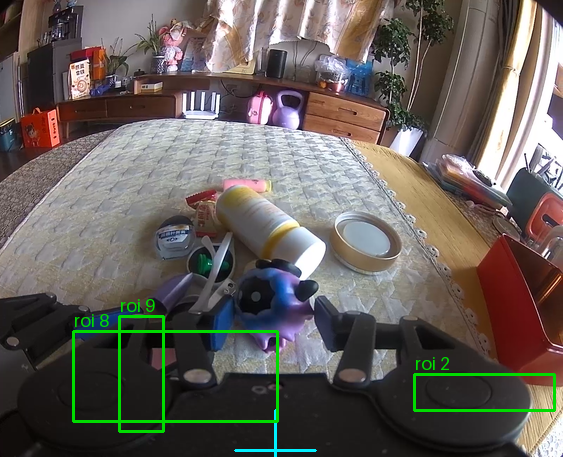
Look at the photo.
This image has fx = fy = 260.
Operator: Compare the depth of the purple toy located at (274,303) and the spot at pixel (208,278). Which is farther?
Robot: the spot at pixel (208,278)
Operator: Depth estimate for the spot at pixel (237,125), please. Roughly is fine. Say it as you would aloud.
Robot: fifty-four centimetres
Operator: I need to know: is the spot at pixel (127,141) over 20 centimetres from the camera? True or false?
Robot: true
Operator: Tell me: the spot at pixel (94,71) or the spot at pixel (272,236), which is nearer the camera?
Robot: the spot at pixel (272,236)
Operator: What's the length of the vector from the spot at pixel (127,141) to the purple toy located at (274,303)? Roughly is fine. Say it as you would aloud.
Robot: forty-four centimetres
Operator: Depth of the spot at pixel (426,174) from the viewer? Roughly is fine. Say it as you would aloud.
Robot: fifty-one centimetres
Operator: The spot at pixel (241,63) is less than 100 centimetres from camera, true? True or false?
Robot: false
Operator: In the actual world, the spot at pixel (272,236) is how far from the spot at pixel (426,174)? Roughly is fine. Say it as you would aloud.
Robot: forty-eight centimetres
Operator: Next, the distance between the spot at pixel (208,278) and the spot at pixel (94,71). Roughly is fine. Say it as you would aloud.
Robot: two hundred thirty-seven centimetres
